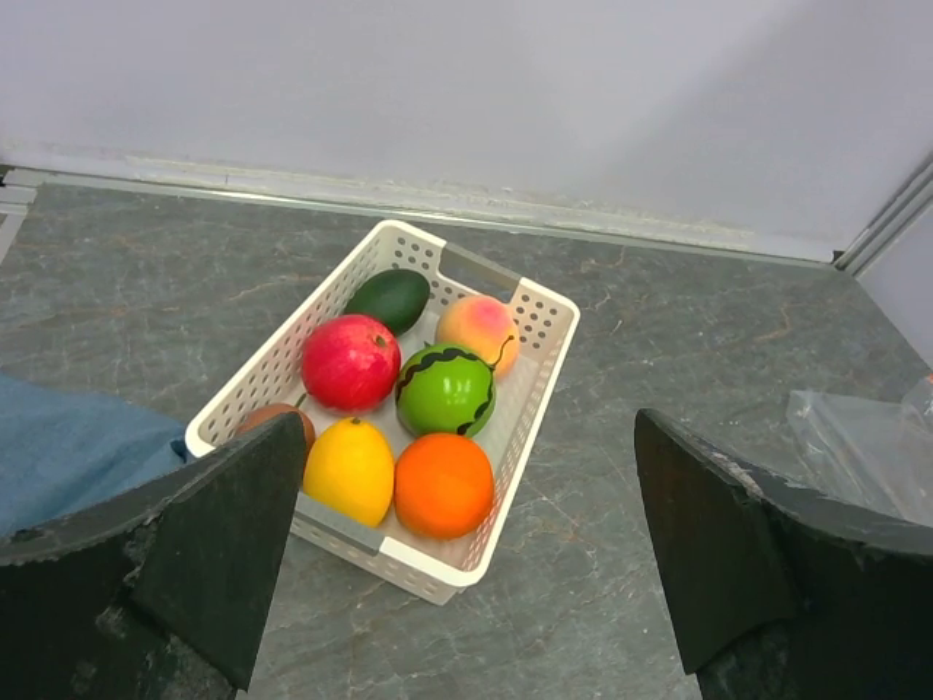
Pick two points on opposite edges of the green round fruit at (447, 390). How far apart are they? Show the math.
True size ≈ 7.9 cm
Opposite edges: (395, 390), (494, 390)
Size in the image = 494 - 395 = 99 px
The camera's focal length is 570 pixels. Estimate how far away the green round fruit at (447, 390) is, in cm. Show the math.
Distance = focal length * true size / size in the image = 570 * 7.9 / 99 = 45.5 cm
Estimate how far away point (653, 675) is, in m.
0.41
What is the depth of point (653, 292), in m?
0.73
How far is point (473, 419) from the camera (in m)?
0.45
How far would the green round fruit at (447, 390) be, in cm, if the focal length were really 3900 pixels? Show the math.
Distance = focal length * true size / size in the image = 3900 * 7.9 / 99 = 311.2 cm
